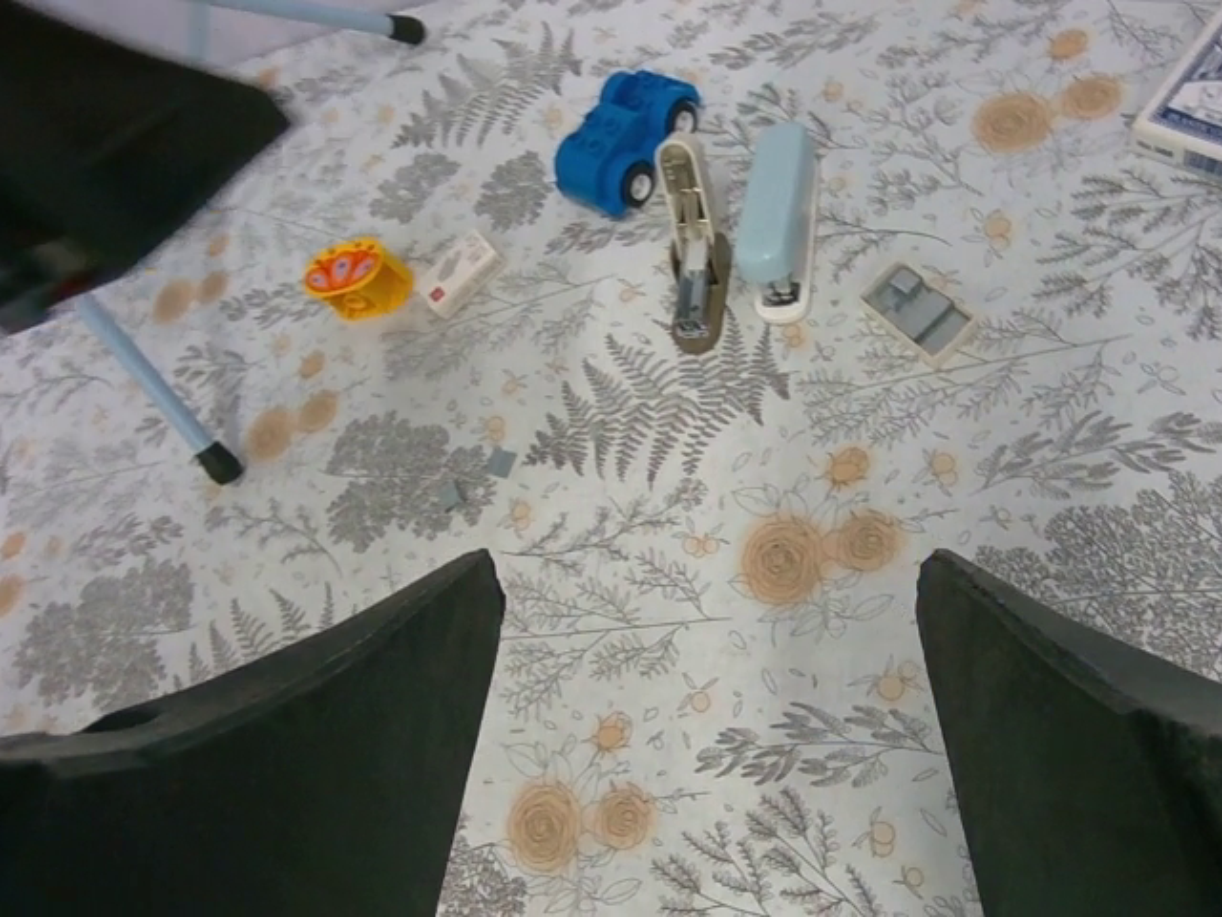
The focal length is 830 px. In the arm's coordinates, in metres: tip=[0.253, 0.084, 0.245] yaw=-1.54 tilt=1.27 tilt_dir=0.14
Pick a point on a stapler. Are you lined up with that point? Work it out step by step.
Stapler: at (699, 249)
Where the gripper would land, going straight down: (900, 698)
Error right in the picture ≈ -0.085 m
Error up in the picture ≈ 0.239 m
Picture right, in the arm's axes = (cos(yaw), sin(yaw)) = (cos(-1.54), sin(-1.54)) = (0.031, -1.000)
Picture up, in the arm's axes = (-sin(yaw), cos(yaw)) = (1.000, 0.031)
Move = error right × picture right + error up × picture up = -0.085 × (0.031, -1.000) + 0.239 × (1.000, 0.031) = (0.236, 0.092) m
New position = tip + move = (0.253, 0.084) + (0.236, 0.092) = (0.489, 0.176) m
Distance to move = √(0.236² + 0.092²) = 0.253 m
Lined up (within 0.02 m)? 0.253 ≥ 0.02, so no
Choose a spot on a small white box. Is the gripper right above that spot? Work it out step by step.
Small white box: at (468, 262)
Where the gripper would land, going straight down: (900, 698)
Error right in the picture ≈ -0.241 m
Error up in the picture ≈ 0.271 m
Picture right, in the arm's axes = (cos(yaw), sin(yaw)) = (cos(-1.54), sin(-1.54)) = (0.031, -1.000)
Picture up, in the arm's axes = (-sin(yaw), cos(yaw)) = (1.000, 0.031)
Move = error right × picture right + error up × picture up = -0.241 × (0.031, -1.000) + 0.271 × (1.000, 0.031) = (0.264, 0.249) m
New position = tip + move = (0.253, 0.084) + (0.264, 0.249) = (0.517, 0.333) m
Distance to move = √(0.264² + 0.249²) = 0.363 m
Lined up (within 0.02 m)? 0.363 ≥ 0.02, so no
